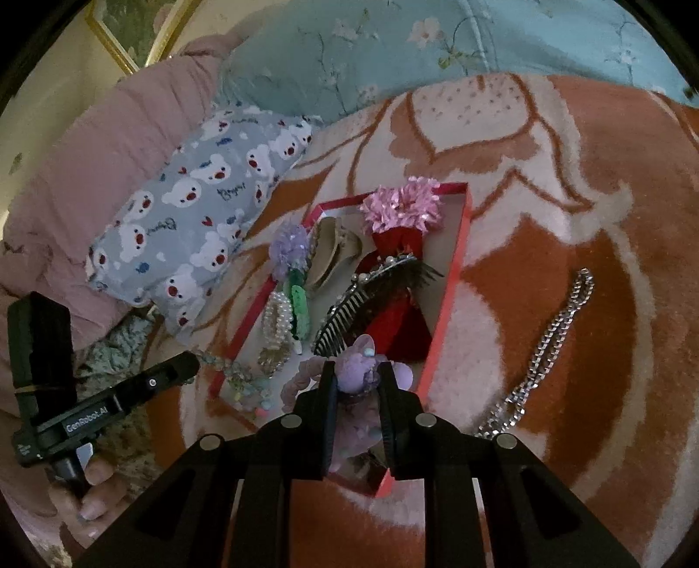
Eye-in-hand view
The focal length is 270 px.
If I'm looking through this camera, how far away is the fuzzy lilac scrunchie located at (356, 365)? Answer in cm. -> about 11.0 centimeters
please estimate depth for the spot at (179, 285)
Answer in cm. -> about 38.9 centimeters
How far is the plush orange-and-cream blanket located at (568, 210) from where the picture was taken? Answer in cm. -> about 20.1 centimeters
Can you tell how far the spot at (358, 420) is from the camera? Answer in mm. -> about 110 millimeters
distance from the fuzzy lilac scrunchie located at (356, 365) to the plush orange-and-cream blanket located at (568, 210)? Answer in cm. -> about 26.6 centimeters
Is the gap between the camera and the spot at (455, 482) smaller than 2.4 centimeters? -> no
